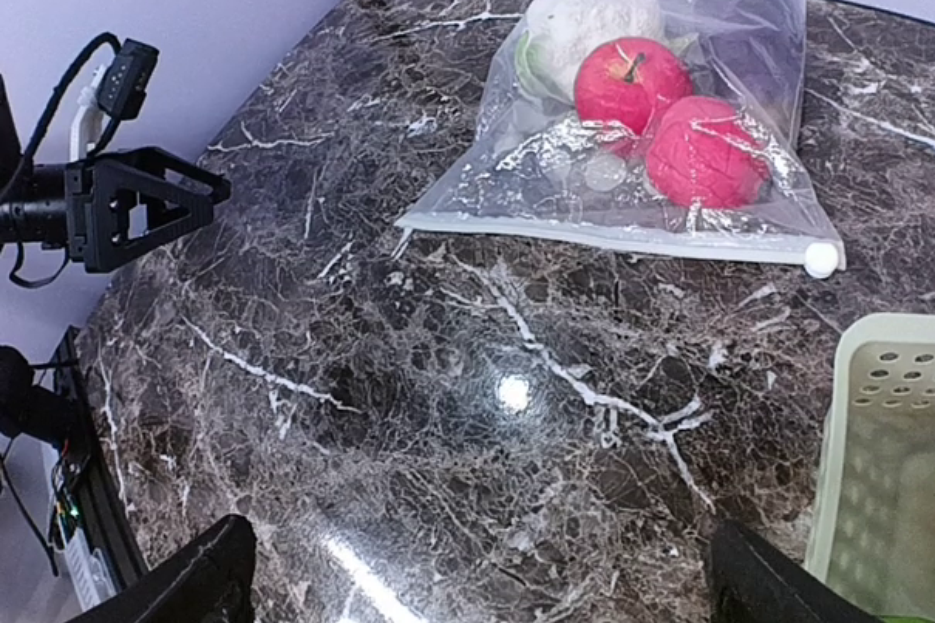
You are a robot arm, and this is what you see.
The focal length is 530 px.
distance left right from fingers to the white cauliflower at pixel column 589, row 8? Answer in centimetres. right: 7.3
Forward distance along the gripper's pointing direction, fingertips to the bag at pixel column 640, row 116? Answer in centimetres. 23.4
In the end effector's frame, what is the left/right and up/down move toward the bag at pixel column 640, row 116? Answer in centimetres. right: 9.0, up: 5.3
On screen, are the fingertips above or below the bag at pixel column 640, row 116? below
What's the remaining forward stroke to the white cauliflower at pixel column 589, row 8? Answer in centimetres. 31.1
